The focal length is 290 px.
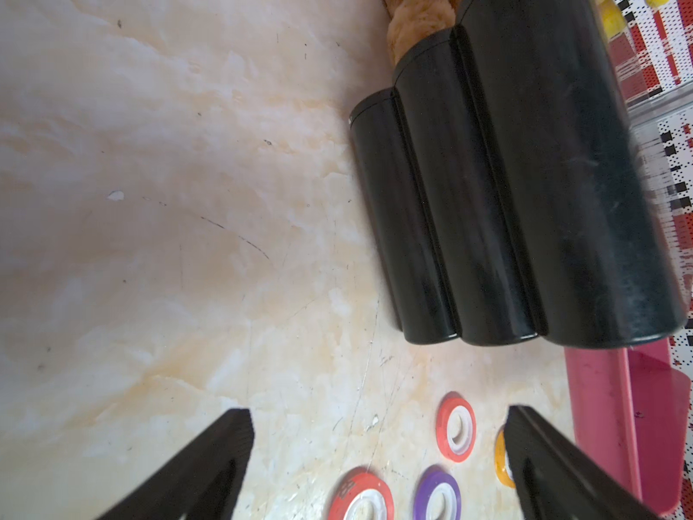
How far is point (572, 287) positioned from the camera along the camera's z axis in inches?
5.35

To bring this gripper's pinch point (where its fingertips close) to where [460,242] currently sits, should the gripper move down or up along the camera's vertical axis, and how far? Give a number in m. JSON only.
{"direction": "up", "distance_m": 0.060}

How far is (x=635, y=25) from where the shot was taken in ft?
1.395

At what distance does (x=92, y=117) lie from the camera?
0.174m

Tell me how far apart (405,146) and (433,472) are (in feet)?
0.864

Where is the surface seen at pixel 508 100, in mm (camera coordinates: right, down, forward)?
(92, -84, 155)

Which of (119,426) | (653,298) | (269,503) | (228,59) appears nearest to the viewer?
(653,298)

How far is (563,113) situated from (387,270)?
0.517ft

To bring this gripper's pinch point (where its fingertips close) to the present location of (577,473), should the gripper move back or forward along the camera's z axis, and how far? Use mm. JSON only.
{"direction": "back", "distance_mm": 35}

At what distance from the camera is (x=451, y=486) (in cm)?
25.7

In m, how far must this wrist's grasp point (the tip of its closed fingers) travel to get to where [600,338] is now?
0.118

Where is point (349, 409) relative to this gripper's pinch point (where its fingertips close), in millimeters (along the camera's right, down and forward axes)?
(-7, 57, 129)

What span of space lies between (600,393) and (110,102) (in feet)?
1.019

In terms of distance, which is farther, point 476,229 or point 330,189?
point 330,189

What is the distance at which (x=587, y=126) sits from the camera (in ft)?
0.424

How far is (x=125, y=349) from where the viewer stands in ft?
0.534

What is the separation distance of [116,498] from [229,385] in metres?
0.062

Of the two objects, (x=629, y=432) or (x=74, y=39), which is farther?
(x=74, y=39)

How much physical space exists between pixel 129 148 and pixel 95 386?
0.392 ft

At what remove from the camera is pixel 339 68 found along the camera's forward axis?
0.282 metres

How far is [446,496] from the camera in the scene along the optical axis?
25.7 cm

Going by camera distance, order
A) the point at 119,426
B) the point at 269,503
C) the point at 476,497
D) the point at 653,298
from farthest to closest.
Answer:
the point at 476,497 > the point at 269,503 > the point at 119,426 > the point at 653,298

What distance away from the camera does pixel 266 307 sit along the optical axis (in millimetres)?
204

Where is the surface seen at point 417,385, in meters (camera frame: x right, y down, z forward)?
(0.067, 0.108, 0.264)

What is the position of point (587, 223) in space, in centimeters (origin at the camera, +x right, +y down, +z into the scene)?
(11.6, -1.6, 12.8)

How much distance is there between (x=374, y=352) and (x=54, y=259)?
201 millimetres

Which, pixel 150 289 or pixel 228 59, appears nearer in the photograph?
pixel 150 289
